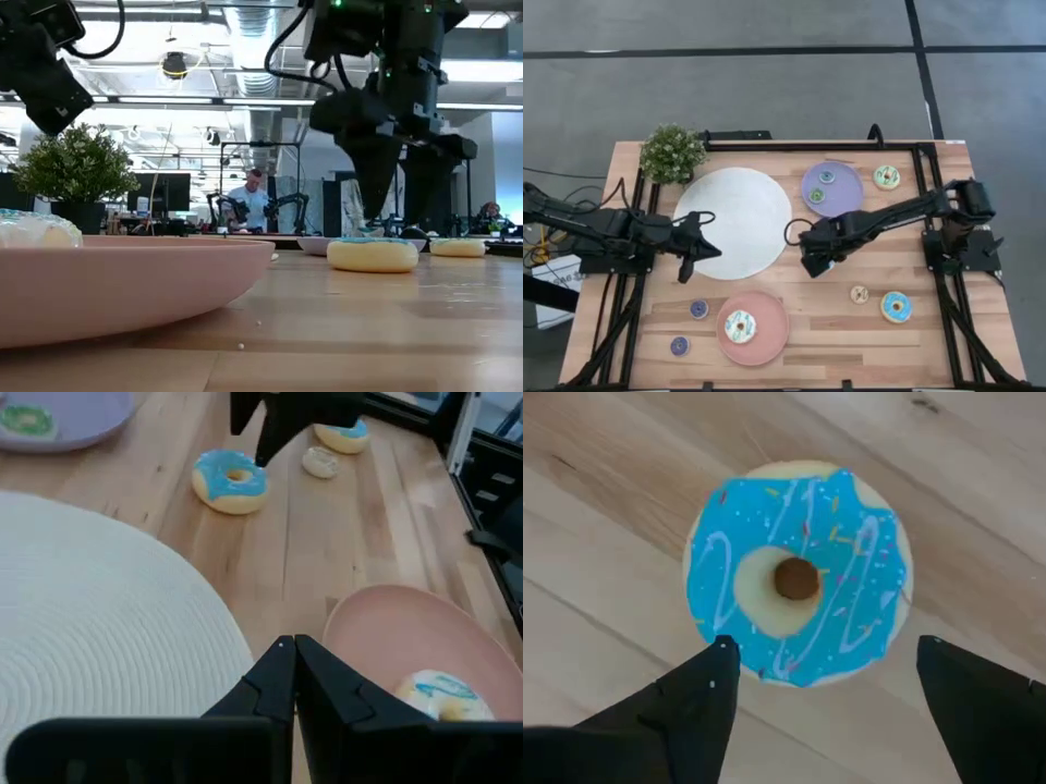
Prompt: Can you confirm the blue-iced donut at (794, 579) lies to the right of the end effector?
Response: Nope.

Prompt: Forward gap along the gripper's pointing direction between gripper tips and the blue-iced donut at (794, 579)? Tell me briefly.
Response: 2.8 centimeters from the fingertips.

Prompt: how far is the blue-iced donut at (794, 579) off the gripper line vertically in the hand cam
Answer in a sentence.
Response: Moving 1.3 centimeters up aligns it.

